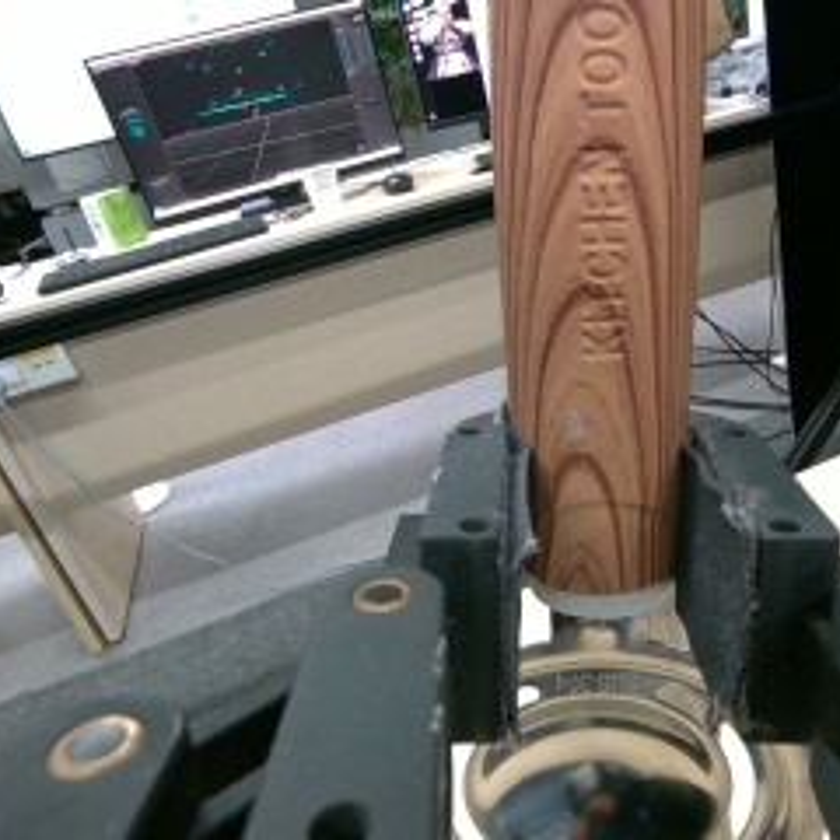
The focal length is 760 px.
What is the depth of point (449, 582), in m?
0.078
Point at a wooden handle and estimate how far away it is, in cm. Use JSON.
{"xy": [600, 299], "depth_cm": 9.1}
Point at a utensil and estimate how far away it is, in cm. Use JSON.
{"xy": [600, 771], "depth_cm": 8.8}
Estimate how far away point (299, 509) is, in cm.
201.0
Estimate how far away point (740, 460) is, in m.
0.095
